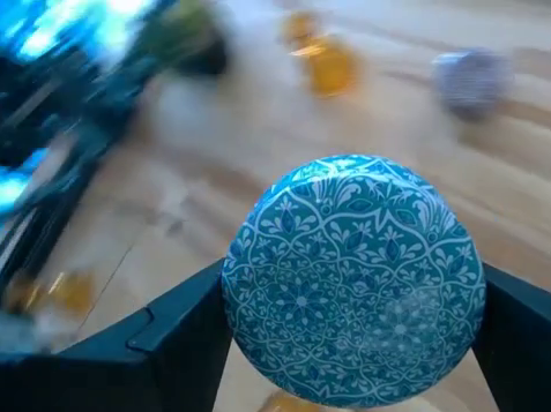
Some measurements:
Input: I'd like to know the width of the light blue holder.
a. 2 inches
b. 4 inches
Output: a
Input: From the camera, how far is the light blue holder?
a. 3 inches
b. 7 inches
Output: a
